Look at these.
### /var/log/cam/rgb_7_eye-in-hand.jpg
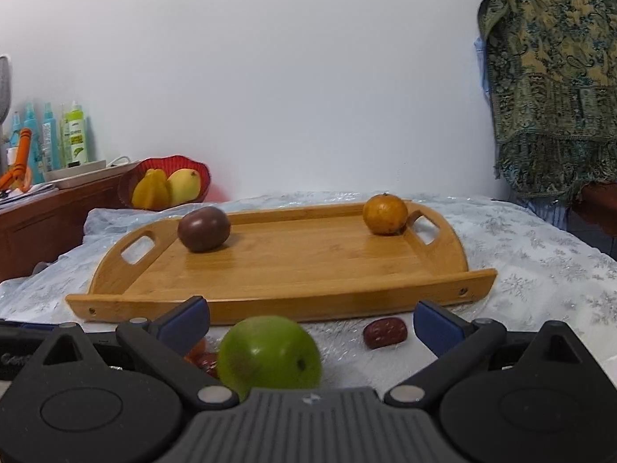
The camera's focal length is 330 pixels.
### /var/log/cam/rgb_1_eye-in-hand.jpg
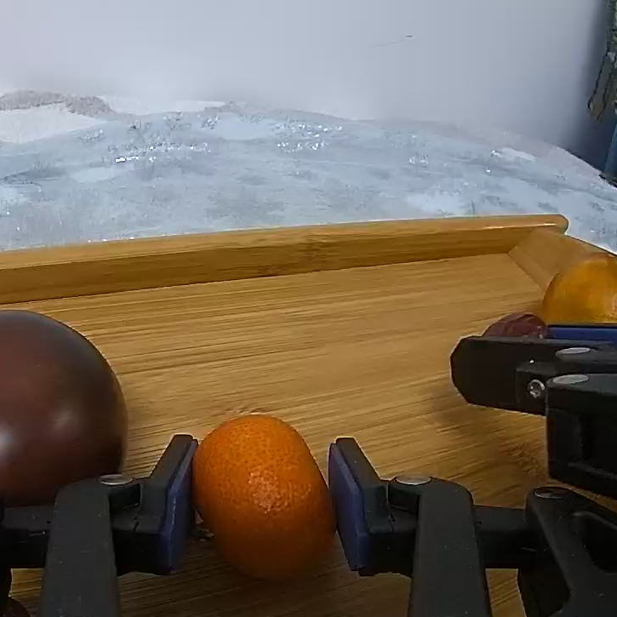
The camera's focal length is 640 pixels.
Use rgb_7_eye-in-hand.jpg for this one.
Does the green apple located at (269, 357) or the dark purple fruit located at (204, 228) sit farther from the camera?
the dark purple fruit
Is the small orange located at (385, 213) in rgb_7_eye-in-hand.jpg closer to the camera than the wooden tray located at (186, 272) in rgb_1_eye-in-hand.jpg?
no
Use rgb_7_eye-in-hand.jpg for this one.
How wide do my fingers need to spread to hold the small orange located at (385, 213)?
approximately 6 cm
